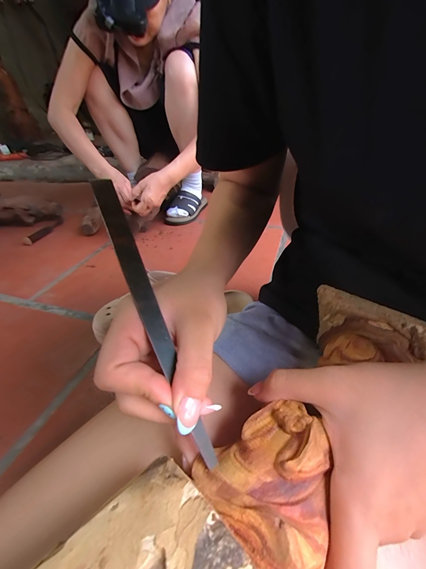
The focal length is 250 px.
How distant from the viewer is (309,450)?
0.13m

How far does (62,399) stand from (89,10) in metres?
1.00

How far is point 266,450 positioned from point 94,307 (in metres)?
0.50

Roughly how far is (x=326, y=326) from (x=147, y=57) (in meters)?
0.93

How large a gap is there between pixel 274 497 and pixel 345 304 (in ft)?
0.50

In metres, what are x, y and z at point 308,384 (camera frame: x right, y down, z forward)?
(0.059, 0.062, 0.156)

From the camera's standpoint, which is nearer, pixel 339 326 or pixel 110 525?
pixel 110 525

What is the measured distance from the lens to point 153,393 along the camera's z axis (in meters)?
0.14

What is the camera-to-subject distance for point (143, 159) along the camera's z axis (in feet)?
3.25

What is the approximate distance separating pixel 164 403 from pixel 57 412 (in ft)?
1.07

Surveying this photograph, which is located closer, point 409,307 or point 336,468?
point 336,468

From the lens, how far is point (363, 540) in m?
0.11

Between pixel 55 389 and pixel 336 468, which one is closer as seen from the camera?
pixel 336 468

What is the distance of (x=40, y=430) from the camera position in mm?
342

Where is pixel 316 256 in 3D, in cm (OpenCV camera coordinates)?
(11.7, -3.2, 28.6)

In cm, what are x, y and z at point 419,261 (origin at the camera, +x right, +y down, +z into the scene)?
(18.8, -2.1, 23.0)

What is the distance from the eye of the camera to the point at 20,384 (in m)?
0.40

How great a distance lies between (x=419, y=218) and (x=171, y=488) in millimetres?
287

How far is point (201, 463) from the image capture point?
14.3 cm

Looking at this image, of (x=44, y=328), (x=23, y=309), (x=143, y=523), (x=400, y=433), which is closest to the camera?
(x=143, y=523)

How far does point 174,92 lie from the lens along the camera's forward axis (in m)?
0.71

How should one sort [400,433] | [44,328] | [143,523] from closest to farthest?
[143,523], [400,433], [44,328]

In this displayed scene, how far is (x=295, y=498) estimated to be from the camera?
0.407ft
